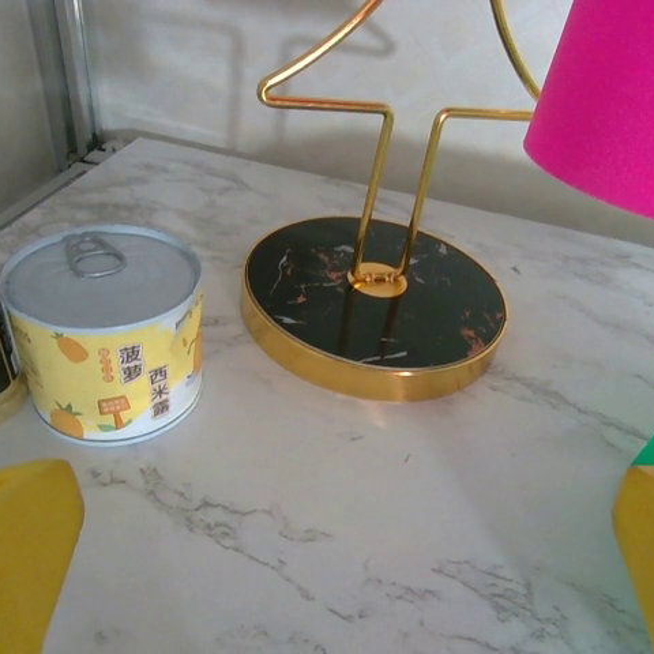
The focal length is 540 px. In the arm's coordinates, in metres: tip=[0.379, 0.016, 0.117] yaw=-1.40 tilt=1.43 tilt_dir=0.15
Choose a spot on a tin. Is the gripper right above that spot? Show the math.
Tin: pixel (105, 334)
Spot straight below the gripper: below the image
Offset right in the image ≈ -0.079 m
Offset up in the image ≈ 0.088 m
Image right, in the arm's axes = (cos(yaw), sin(yaw)) = (cos(-1.40), sin(-1.40)) = (0.170, -0.985)
Image up, in the arm's axes = (-sin(yaw), cos(yaw)) = (0.985, 0.170)
Move = offset right · image right + offset up · image up = -0.079 · (0.170, -0.985) + 0.088 · (0.985, 0.170) = (0.073, 0.093) m
Goal = tip + move = (0.379, 0.016) + (0.073, 0.093) = (0.452, 0.109) m
Distance to move = √(0.073² + 0.093²) = 0.118 m
Lined up (within 0.02 m)? 0.118 ≥ 0.02, so no
